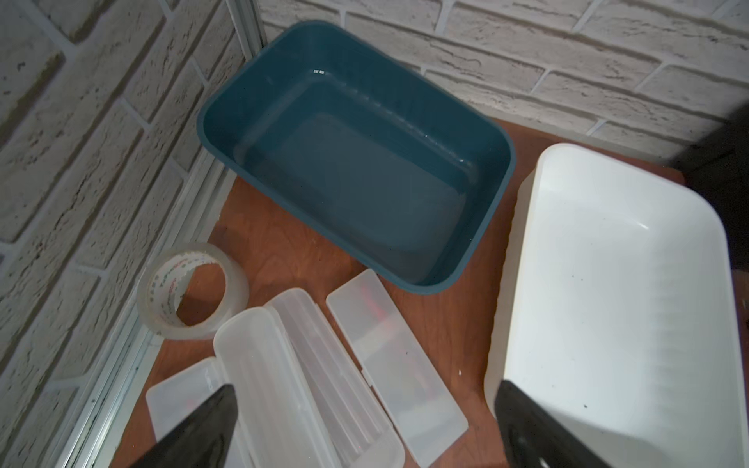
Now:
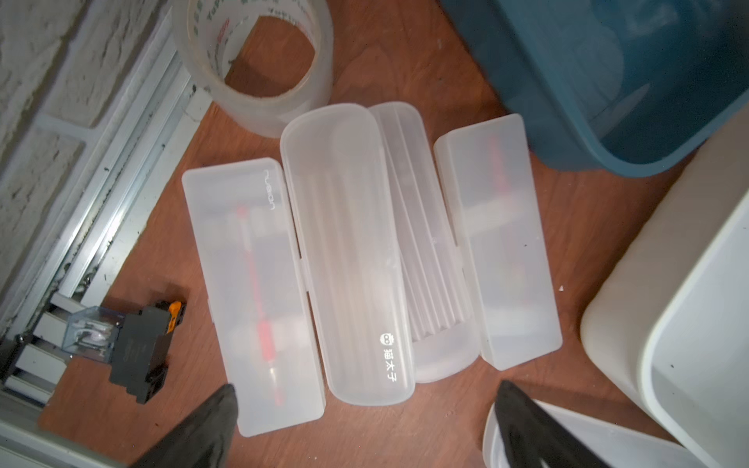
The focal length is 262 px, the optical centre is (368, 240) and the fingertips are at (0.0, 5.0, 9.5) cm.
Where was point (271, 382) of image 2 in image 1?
out of view
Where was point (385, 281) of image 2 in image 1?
[302, 423]
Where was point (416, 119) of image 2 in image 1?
[305, 295]
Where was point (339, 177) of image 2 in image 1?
[259, 352]
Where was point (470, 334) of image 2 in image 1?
[393, 442]
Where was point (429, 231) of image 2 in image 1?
[339, 366]
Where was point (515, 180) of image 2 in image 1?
[386, 308]
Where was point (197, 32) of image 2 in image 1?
[152, 300]
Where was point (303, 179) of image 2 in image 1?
[234, 362]
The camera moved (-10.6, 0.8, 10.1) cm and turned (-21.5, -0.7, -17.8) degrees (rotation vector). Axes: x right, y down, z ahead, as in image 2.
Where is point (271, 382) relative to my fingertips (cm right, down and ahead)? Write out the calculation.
Same point in image 1: out of view, so can't triangulate
Depth ≈ 21.6 cm
Right of the camera ≈ -8.0 cm
Down from the camera ≈ 10.9 cm
Offset = (right, down, depth) - fingertips = (-8.0, 10.9, 21.6) - (0.0, 5.0, 9.5) = (-8.0, 5.9, 12.1) cm
Would closing now pinch that exact spot? no
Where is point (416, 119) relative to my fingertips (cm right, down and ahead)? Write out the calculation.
Same point in image 1: (305, 295)
Lens distortion: small
Without the rotation = (305, 295) rotated by (21.5, 0.7, 17.8) degrees = (310, 175)
Disparity in x = 310 - 416 = -106 px
Pixels from centre = 310 - 368 = -58 px
Depth = (focal length × move right - pixels from centre × move ahead) / disparity = (262 × (-10.6) - (-58) × 10.1) / (-106) = (-2777.2 - (-585.8)) / (-106) = -2191.4 / (-106) = 20.7 cm
Right of the camera ≈ 3.8 cm
Down from the camera ≈ -9.0 cm
Offset = (right, down, depth) - fingertips = (3.8, -9.0, 20.7) - (0.0, 5.0, 9.5) = (3.8, -14.0, 11.2) cm
Would closing now pinch that exact spot? no
